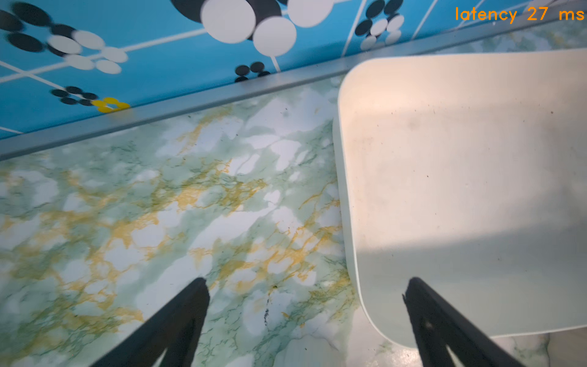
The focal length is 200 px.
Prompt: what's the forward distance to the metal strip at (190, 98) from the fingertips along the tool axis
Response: About 23.1 cm.

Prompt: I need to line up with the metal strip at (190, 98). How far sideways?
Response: Looks like 15.4 cm to the left.

